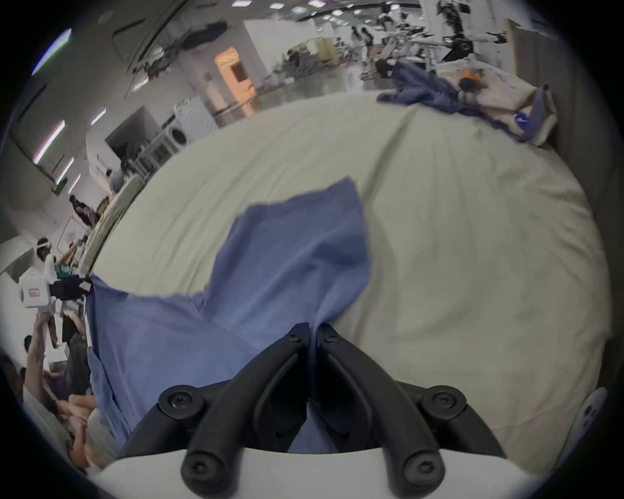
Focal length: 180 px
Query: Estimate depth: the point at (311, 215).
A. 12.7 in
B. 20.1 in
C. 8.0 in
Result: C
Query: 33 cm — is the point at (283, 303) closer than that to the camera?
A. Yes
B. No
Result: A
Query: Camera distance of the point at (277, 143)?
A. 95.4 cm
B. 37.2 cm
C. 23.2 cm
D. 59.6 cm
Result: B
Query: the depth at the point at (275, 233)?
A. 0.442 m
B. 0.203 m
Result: B
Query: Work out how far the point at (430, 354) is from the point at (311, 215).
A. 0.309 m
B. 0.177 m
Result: B
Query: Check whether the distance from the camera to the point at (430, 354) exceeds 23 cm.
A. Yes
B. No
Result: B
